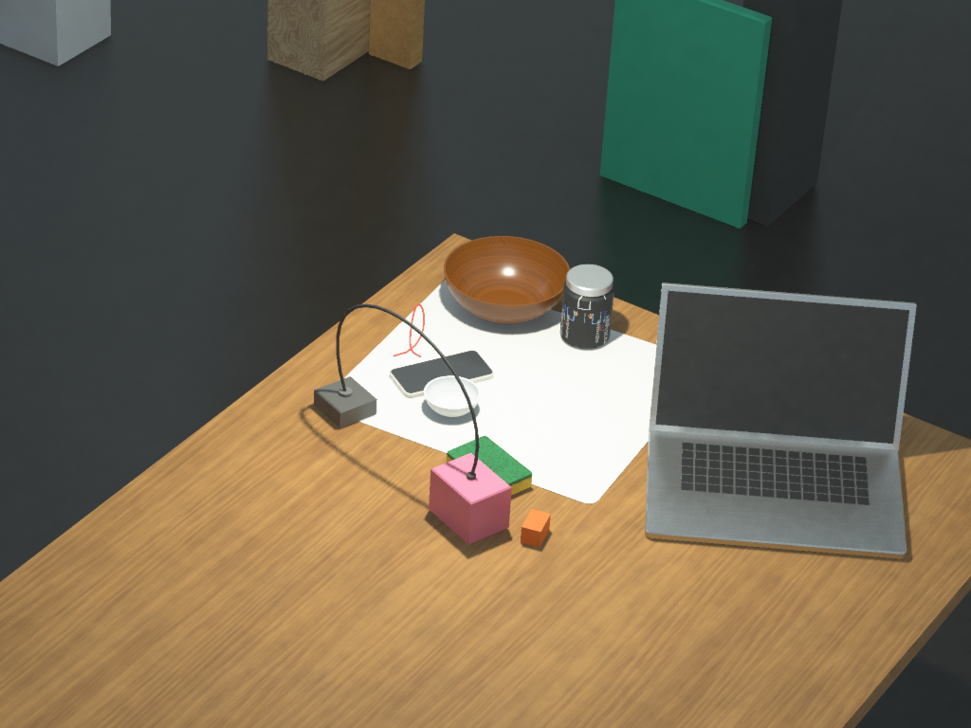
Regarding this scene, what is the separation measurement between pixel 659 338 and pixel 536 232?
2100 millimetres

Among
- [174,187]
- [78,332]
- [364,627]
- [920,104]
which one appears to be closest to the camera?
[364,627]

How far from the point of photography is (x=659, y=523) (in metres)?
4.00

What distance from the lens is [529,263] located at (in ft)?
14.68

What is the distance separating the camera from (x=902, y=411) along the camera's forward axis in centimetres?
414.5

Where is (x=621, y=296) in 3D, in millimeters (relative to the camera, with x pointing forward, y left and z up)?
(6025, -283, 141)

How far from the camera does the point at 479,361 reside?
4.30 metres

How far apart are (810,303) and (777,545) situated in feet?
1.19

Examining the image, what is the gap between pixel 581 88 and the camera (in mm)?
6728

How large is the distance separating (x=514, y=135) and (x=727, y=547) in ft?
8.81

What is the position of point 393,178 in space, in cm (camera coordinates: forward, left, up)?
(635.9, 20.1, 40.7)

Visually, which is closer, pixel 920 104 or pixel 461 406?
pixel 461 406

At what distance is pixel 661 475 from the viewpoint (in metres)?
4.08

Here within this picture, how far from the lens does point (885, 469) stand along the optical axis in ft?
13.53

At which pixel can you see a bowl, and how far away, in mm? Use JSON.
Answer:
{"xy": [505, 278], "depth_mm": 4477}

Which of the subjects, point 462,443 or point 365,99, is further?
point 365,99

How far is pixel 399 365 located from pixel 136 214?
2.02 metres

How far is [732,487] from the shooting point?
4.07 meters
